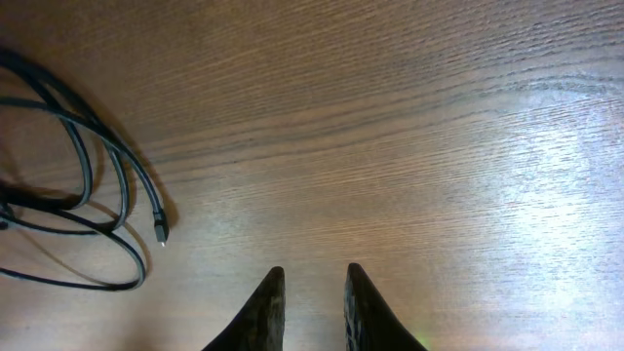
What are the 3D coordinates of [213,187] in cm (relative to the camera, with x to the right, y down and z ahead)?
(-7.2, 1.0, 23.7)

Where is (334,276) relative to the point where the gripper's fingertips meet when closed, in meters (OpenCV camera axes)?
(0.022, 0.054, 0.179)

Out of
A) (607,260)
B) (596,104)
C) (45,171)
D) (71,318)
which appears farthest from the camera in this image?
(71,318)

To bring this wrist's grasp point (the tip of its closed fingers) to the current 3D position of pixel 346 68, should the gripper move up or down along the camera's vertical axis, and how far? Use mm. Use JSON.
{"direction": "up", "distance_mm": 92}

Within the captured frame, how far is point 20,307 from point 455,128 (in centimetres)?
56.7

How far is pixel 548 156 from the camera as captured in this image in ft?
0.592

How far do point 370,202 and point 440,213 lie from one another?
1.87 inches

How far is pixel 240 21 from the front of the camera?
0.546 feet

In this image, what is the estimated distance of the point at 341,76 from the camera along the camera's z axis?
17.4cm

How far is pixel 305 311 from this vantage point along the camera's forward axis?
1.027 feet

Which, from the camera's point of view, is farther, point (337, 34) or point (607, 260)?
point (607, 260)

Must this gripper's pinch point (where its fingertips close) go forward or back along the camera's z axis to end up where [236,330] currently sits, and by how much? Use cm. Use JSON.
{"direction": "back", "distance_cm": 3.3}

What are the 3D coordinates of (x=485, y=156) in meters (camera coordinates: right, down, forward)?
(0.105, -0.011, 0.187)

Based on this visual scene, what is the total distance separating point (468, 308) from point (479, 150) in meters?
0.158

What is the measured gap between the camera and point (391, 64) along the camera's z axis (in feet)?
0.546

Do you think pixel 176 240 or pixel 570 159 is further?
pixel 176 240

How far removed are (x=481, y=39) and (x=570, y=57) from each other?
43 mm

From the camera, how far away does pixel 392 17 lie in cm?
15.4

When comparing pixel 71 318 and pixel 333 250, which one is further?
pixel 71 318

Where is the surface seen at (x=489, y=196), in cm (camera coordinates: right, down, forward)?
(11.6, 1.4, 20.2)

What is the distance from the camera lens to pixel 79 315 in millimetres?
408

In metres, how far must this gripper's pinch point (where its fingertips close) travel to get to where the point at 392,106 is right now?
0.121

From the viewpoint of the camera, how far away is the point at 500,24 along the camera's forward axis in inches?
5.82

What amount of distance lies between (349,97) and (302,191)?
0.254 ft

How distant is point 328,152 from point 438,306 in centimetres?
17.9

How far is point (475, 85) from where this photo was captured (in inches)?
6.50

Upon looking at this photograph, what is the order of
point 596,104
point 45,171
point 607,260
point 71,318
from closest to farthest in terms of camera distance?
1. point 596,104
2. point 607,260
3. point 45,171
4. point 71,318
